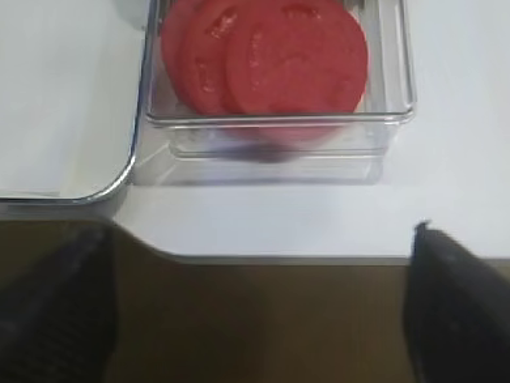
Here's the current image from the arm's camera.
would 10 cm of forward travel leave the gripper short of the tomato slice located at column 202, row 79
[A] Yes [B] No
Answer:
A
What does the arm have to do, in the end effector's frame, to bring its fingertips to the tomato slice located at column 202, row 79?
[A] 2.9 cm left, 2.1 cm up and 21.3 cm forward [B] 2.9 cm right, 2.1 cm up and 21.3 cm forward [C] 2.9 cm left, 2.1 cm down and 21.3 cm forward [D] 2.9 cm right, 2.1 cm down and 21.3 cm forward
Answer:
C
